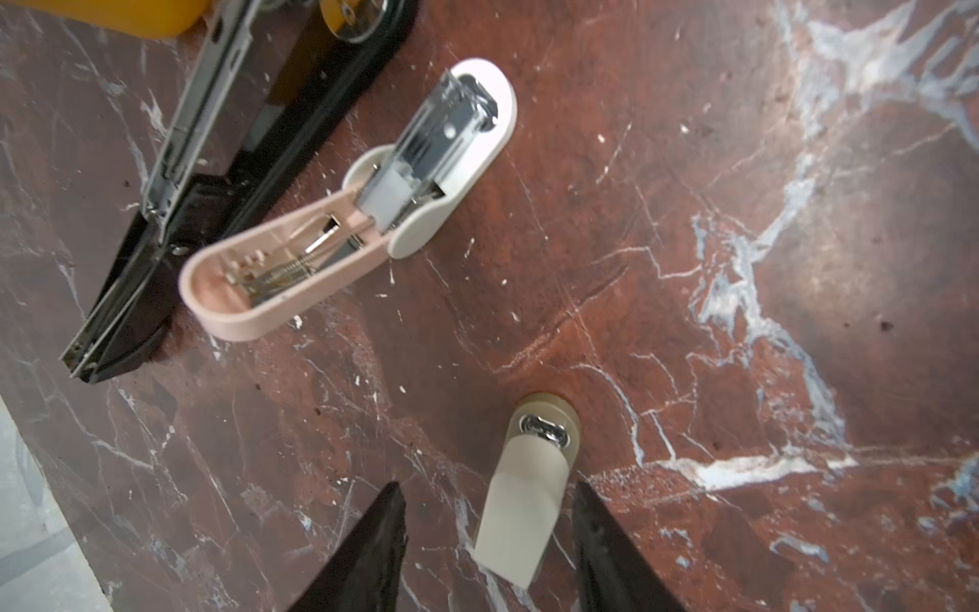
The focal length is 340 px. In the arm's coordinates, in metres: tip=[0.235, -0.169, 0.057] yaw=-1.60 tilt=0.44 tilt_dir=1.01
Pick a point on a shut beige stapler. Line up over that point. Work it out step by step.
Shut beige stapler: pixel (524, 492)
Where the gripper would land: (500, 470)
Offset right in the image ≈ 0.008 m
Offset up in the image ≈ -0.004 m
Image right, in the arm's axes = (cos(yaw), sin(yaw)) = (cos(-1.60), sin(-1.60)) = (-0.029, -1.000)
Image up, in the arm's axes = (-sin(yaw), cos(yaw)) = (1.000, -0.029)
Move = offset right · image right + offset up · image up = 0.008 · (-0.029, -1.000) + (-0.004) · (1.000, -0.029) = (-0.004, -0.008) m
Goal = tip + move = (0.235, -0.169) + (-0.004, -0.008) = (0.231, -0.177) m
Distance to move = √((-0.004)² + (-0.008)²) = 0.009 m
Lined up to begin with (within 0.02 m)? 0.009 < 0.02, so yes
